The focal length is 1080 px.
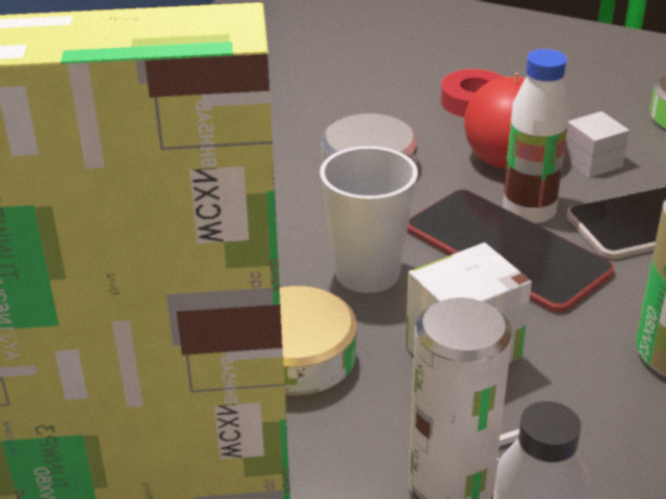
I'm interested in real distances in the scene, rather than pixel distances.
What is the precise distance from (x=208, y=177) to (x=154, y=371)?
0.414ft

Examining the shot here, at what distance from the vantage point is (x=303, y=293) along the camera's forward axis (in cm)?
77.2

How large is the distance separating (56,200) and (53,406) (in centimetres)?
13.5

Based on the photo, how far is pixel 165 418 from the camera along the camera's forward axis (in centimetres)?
59.5

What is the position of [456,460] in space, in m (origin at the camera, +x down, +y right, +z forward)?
(0.121, 0.071, 0.618)

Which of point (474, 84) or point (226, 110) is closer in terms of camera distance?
point (226, 110)

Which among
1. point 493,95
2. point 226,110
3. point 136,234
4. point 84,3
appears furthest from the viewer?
point 84,3

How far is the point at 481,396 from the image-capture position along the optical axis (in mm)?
591

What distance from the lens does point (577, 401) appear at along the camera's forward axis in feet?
2.40

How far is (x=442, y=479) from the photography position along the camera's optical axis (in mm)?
630

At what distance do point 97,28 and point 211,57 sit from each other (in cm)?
6.1

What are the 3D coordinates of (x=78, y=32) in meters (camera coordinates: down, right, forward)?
(-0.098, -0.115, 0.487)

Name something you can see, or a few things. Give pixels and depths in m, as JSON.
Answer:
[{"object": "cup", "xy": [367, 219], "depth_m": 0.777}, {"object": "can", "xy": [458, 399], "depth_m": 0.590}, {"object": "phone", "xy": [517, 242], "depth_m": 0.865}, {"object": "bottle", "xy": [537, 138], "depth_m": 0.853}]

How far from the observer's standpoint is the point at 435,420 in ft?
1.99

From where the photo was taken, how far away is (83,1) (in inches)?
41.34

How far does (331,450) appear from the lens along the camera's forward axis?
2.287 feet

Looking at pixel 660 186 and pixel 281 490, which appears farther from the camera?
pixel 660 186

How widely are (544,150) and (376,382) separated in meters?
0.25
